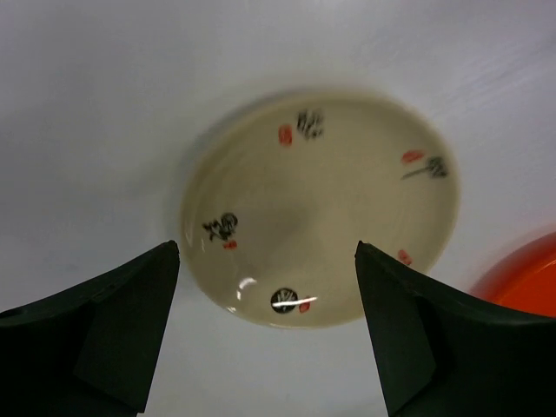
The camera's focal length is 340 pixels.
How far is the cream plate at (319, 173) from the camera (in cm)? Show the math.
Real size ~ 16.1 cm
Edge pixels: (182, 209), (456, 209)
Apparent size = 456 - 182 = 274 px
Distance = focal length * real size / apparent size = 340 * 16.1 / 274 = 20.0 cm
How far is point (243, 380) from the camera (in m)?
0.271
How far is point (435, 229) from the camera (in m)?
0.212
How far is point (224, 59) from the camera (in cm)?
14.8
